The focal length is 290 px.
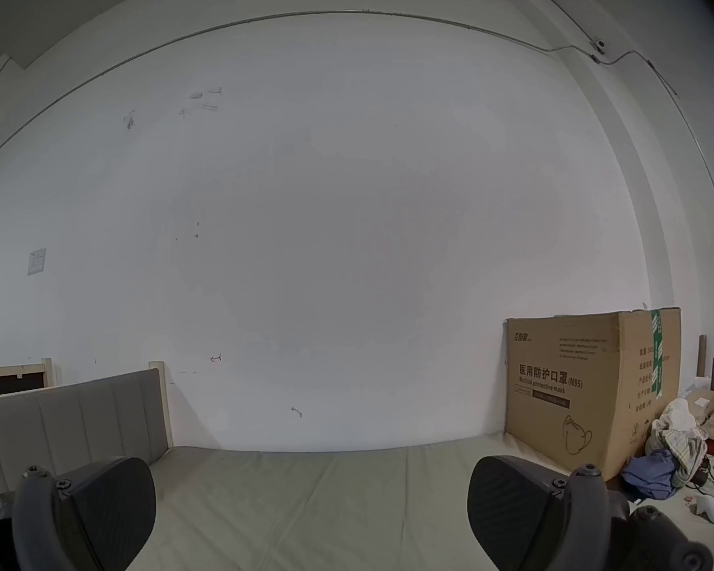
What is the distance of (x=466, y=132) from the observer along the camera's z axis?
1.323 m

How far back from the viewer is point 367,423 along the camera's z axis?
1.056 metres

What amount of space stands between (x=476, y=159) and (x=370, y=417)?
131.1 cm

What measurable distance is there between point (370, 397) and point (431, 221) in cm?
78.8

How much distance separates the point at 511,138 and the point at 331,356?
4.973 feet

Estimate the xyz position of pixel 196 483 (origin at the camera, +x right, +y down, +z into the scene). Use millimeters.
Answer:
(-498, 630, 653)

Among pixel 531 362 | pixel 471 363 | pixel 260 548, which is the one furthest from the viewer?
pixel 471 363

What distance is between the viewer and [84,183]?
109.9cm

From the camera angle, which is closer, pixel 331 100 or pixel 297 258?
pixel 297 258

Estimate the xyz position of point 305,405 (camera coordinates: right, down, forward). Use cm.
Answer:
(-19.8, 47.5, 104.4)

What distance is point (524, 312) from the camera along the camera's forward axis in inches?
47.15

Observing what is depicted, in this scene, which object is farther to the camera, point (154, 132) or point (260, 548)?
point (154, 132)

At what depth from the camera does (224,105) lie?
1242 mm

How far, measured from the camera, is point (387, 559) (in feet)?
1.290

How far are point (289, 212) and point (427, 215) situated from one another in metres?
0.596

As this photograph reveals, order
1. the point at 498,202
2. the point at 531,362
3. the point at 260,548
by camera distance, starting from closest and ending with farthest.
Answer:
the point at 260,548 → the point at 531,362 → the point at 498,202

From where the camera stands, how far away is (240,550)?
1.275 ft

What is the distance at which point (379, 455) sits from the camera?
3.136ft

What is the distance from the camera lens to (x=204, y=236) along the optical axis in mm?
1116

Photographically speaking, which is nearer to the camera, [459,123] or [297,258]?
[297,258]

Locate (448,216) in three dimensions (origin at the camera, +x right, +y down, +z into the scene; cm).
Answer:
(41.1, -31.3, 122.9)

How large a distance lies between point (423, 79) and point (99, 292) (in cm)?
209.3

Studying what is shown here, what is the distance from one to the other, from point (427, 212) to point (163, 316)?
125.0 cm
